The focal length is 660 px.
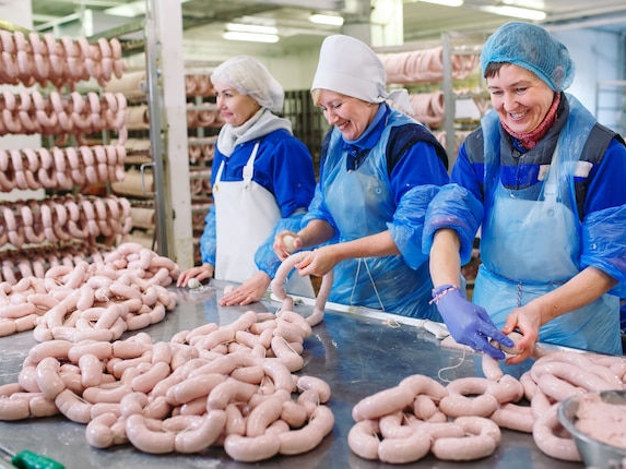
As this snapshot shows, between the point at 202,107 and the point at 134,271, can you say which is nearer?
the point at 134,271

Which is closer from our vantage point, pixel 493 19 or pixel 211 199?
pixel 211 199

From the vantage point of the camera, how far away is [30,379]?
1979 millimetres

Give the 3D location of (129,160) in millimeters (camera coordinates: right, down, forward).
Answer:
(-1900, -763, 6829)

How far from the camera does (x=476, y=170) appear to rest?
2.46 meters

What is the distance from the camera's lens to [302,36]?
14.8 m

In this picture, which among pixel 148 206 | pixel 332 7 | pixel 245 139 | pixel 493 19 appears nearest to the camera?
pixel 245 139

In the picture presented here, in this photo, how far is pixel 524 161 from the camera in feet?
7.56

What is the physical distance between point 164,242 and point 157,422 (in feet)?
13.1

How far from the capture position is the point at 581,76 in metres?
15.7

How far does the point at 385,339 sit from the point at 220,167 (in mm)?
1834

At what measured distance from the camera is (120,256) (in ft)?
11.5

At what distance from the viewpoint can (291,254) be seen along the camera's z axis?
291 cm

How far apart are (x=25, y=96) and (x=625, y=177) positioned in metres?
3.95

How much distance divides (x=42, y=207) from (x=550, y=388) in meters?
3.90

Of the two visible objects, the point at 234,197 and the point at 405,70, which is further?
the point at 405,70

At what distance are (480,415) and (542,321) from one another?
435 millimetres

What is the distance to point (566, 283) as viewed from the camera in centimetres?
216

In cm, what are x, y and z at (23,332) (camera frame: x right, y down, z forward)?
(-121, 41, 275)

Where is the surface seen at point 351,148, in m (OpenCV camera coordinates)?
(0.17, -0.39, 2.97)

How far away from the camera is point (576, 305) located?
2.06 m

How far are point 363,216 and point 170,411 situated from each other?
1389 mm

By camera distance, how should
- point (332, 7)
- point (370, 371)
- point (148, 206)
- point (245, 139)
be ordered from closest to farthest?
1. point (370, 371)
2. point (245, 139)
3. point (148, 206)
4. point (332, 7)
